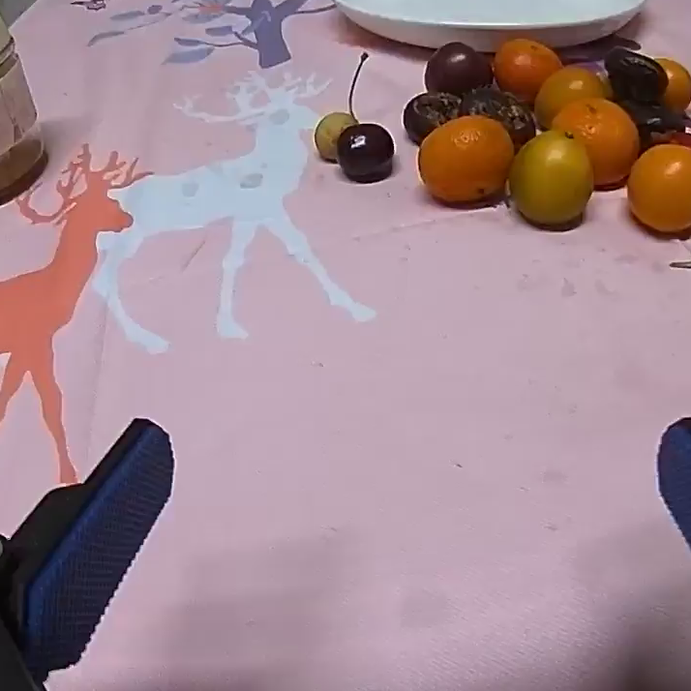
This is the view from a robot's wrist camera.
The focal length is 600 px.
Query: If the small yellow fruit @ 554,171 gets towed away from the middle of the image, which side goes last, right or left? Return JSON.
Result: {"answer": "left"}
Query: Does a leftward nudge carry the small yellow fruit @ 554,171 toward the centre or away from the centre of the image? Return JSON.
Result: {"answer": "toward the centre"}
